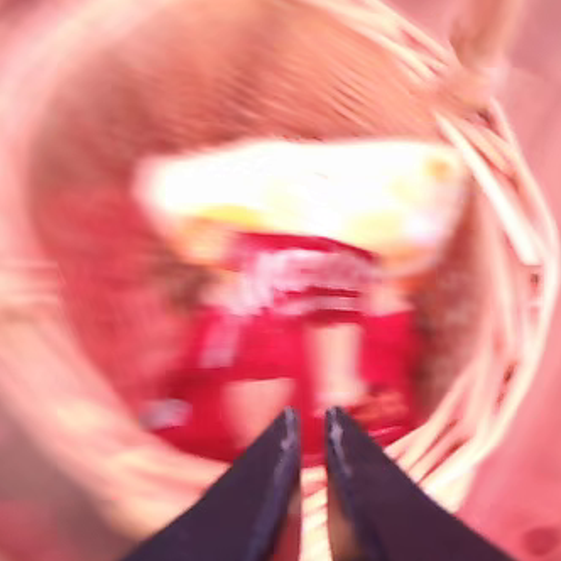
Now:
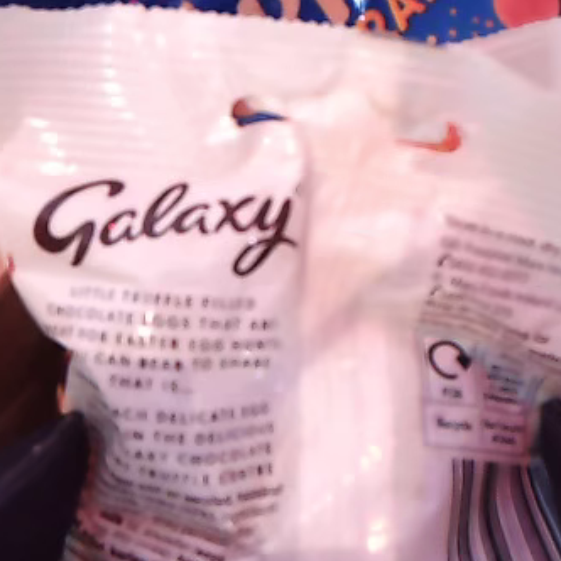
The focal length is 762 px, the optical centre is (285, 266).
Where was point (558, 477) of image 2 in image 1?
on the gripper
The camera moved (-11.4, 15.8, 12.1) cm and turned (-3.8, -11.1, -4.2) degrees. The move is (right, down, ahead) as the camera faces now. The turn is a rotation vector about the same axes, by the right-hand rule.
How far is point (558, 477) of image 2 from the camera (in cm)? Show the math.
Match in image 1: it moves with the camera, so can't triangulate
Depth by eye ≈ 12.4 cm
